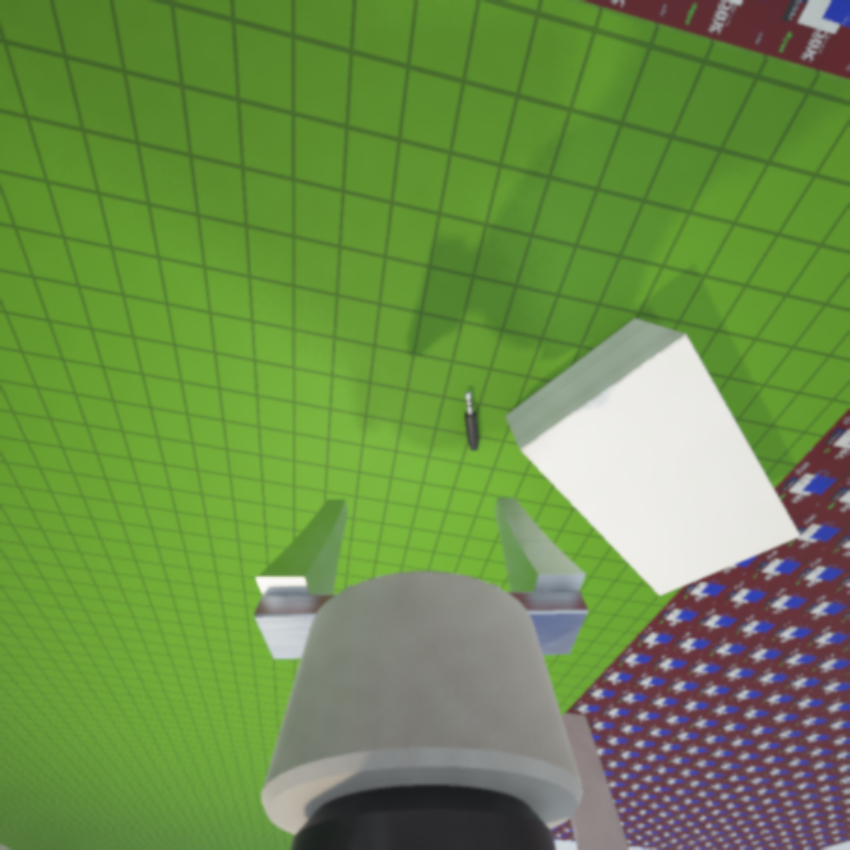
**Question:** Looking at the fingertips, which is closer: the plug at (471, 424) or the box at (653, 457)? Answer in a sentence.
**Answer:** Given the plug at (471, 424) and the box at (653, 457), the closer one to the gripper is the plug.

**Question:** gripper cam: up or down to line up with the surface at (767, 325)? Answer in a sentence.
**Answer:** To be aimed dead at the surface at (767, 325), I should move in my camera view up.

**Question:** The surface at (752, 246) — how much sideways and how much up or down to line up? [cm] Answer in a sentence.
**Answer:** Aiming the tool tip at the surface at (752, 246) without moving forward requires 15.6 cm right and 9.4 cm up.

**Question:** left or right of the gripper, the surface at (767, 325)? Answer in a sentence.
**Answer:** Horizontally, the surface at (767, 325) is offset from the gripper to the right.

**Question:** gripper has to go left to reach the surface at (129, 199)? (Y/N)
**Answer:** Y.

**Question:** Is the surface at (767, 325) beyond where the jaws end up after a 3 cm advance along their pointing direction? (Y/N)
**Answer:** Y.

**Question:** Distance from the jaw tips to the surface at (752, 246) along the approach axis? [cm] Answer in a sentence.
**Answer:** Along where the gripper points, the separation between its tips and the surface at (752, 246) is 7.0 cm.

